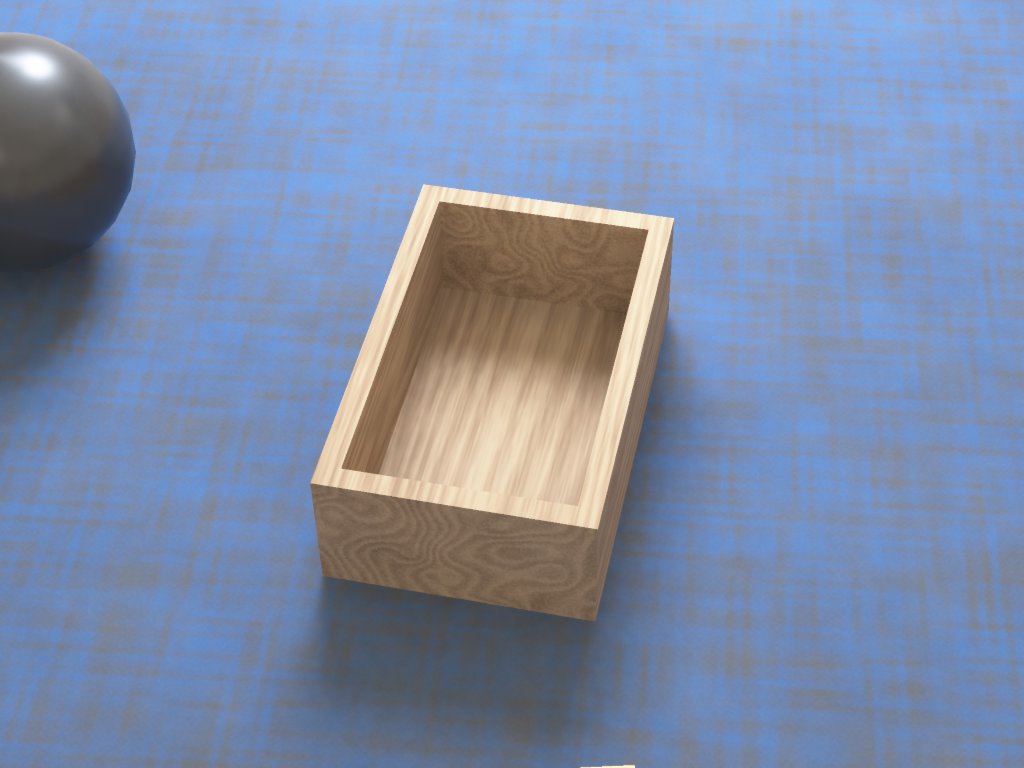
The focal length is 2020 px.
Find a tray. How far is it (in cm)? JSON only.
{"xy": [497, 403], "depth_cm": 53.8}
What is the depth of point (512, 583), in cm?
48.8
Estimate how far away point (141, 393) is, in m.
0.55
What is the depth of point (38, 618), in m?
0.49
